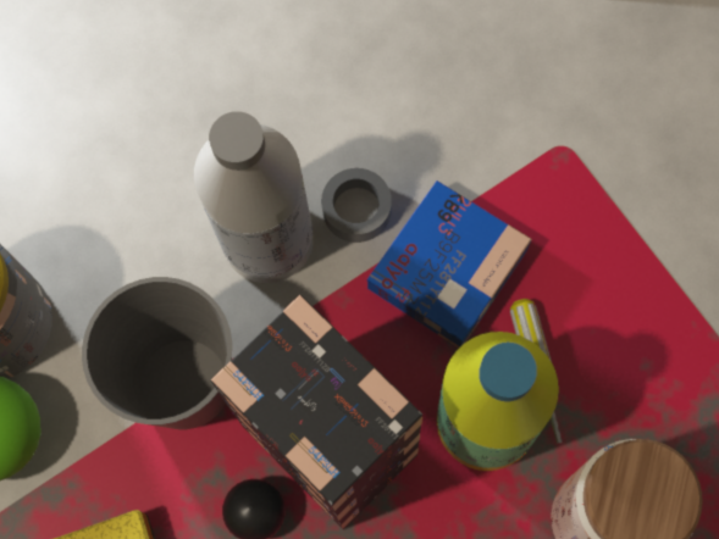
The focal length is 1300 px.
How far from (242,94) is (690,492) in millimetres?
423

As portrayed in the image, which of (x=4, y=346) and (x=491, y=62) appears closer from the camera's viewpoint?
(x=4, y=346)

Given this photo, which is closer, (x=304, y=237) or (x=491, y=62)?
(x=304, y=237)

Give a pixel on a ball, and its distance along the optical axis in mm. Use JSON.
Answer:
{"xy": [253, 510], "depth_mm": 806}

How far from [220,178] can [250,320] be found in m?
0.165

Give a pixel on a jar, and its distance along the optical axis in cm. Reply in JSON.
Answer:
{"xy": [628, 506], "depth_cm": 69.9}

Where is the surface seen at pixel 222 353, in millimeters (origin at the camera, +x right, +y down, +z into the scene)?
(-88, 54, 838)

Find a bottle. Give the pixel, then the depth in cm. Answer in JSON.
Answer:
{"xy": [254, 198], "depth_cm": 74.7}

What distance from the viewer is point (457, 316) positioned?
85.1 centimetres

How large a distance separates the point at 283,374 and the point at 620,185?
1.043 ft

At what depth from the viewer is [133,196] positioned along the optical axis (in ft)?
2.978

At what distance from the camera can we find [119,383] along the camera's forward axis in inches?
32.25

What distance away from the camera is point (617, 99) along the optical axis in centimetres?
91.9

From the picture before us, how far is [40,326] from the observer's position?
85.4 centimetres

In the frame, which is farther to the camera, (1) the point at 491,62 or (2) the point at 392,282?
(1) the point at 491,62

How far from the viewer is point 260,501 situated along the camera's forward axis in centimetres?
80.9

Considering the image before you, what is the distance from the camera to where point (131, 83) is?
93.1 centimetres

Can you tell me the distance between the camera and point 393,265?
861 millimetres

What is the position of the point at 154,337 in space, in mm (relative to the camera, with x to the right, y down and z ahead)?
(-134, 44, 854)

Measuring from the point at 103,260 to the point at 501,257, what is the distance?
272 millimetres
